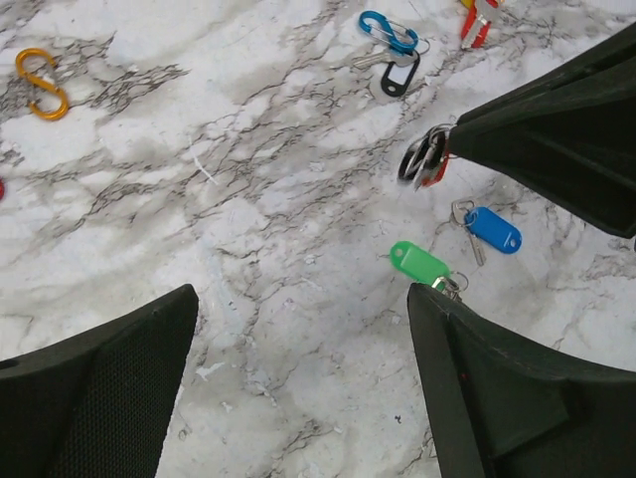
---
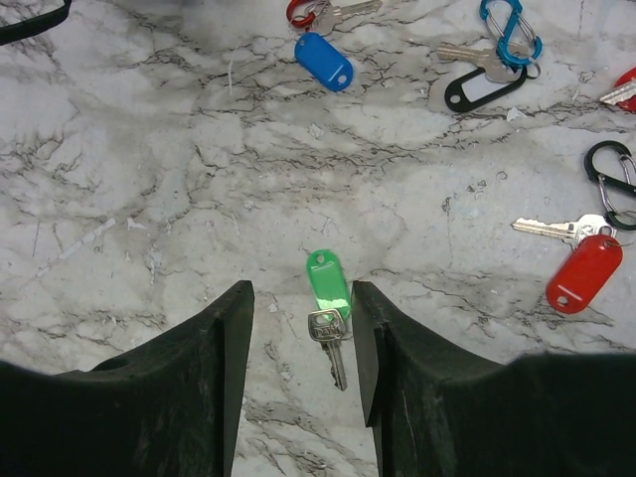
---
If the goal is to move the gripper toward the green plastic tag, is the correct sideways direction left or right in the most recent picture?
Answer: right
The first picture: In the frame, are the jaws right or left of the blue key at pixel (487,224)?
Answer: left
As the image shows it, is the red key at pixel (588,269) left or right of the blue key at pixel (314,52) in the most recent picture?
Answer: right
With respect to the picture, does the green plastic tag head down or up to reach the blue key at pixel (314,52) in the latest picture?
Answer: up
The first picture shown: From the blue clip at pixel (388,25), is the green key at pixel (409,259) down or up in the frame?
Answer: down
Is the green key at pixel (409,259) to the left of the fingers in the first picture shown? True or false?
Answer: false
